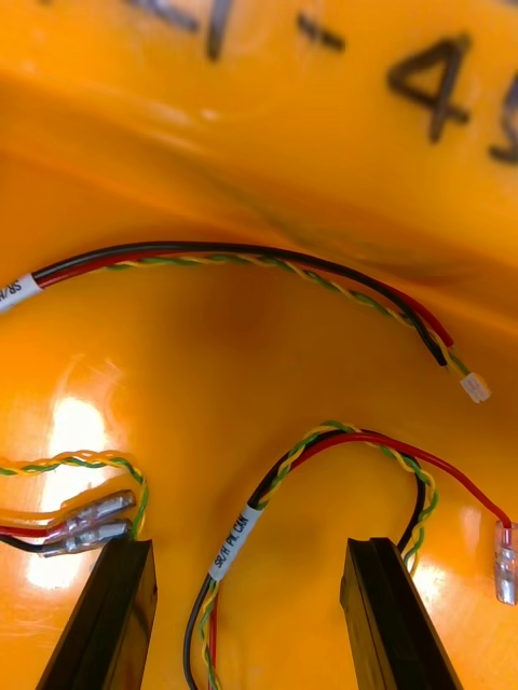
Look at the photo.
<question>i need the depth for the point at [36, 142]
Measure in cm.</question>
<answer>8.8 cm</answer>
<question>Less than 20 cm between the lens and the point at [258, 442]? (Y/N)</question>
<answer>Y</answer>
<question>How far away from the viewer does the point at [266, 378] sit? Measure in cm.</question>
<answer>10.2 cm</answer>
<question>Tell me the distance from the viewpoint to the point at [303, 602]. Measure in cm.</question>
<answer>11.8 cm</answer>
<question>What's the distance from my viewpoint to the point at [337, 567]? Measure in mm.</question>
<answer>115 mm</answer>
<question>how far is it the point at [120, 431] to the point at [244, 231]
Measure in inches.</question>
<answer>2.2 in</answer>
